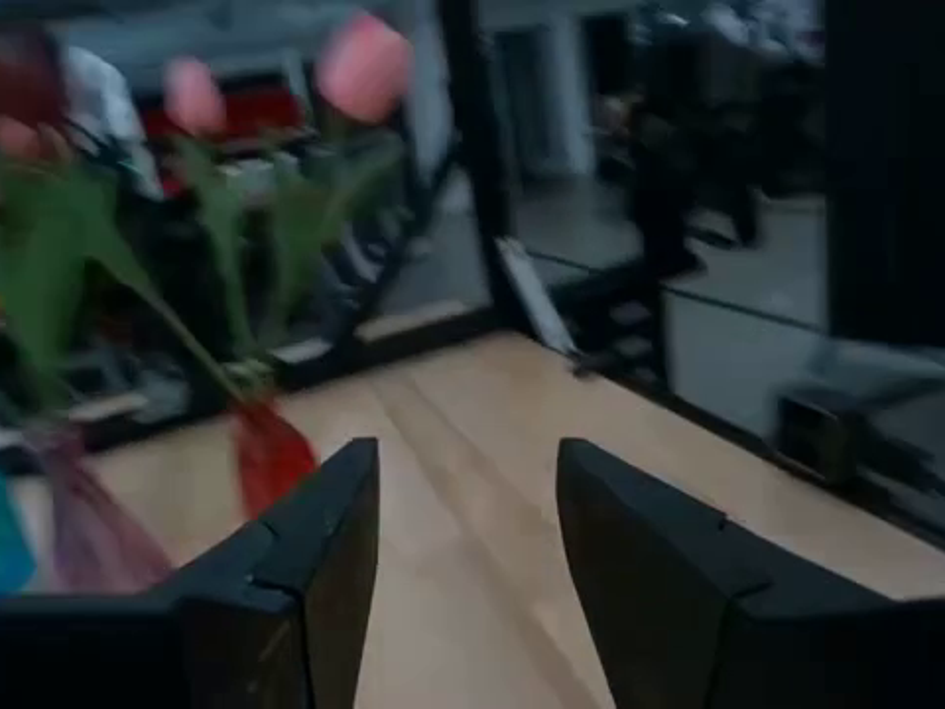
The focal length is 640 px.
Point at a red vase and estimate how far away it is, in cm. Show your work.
Pixel: (278, 463)
Edge pixels: (237, 463), (310, 448)
Apparent span = √((310 - 237)² + (463 - 448)²) = 75 px
True span ≈ 4.9 cm
Depth = focal length × true span / apparent span = 640 × 4.9 / 75 = 41.8 cm
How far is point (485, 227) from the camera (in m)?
0.736
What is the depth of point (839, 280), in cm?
223.4
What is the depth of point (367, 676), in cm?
32.0
